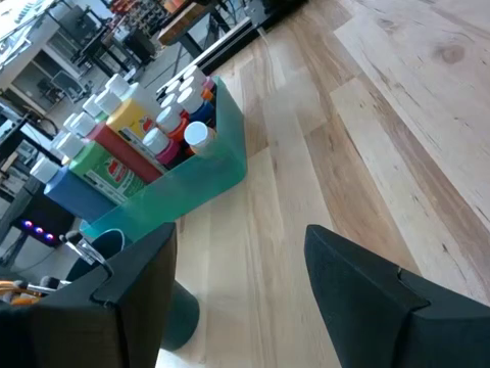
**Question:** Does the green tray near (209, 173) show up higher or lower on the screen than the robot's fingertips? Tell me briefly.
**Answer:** The green tray near (209, 173) is higher in the image.

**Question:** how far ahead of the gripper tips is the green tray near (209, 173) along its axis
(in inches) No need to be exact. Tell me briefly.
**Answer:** The axial distance from the jaws to the green tray near (209, 173) is 11in.

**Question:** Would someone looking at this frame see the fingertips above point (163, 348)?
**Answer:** Yes.

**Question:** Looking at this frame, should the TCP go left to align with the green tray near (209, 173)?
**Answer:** Yes.

